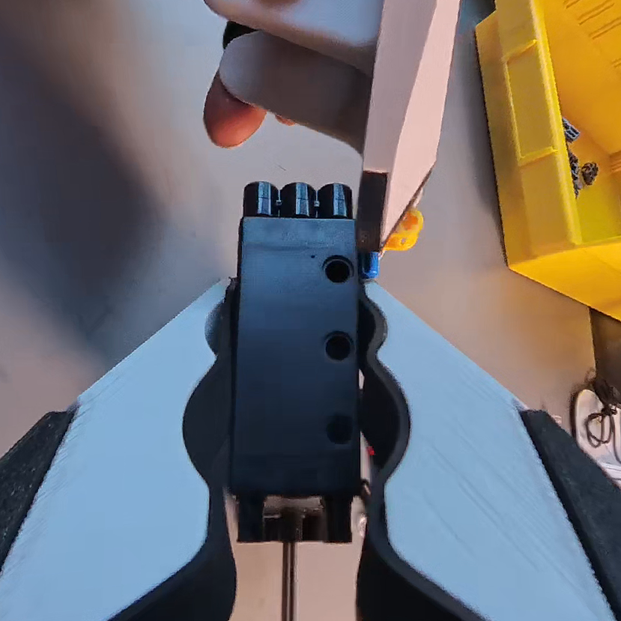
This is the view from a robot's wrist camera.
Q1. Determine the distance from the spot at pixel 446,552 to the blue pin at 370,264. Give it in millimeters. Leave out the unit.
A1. 76

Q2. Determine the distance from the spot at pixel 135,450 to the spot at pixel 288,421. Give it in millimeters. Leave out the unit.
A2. 35

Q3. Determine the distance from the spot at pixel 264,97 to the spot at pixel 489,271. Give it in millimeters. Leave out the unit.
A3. 244

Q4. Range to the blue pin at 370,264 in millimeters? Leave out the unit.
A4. 136

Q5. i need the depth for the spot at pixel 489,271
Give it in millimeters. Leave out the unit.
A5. 374

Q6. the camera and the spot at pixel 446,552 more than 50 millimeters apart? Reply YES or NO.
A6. YES

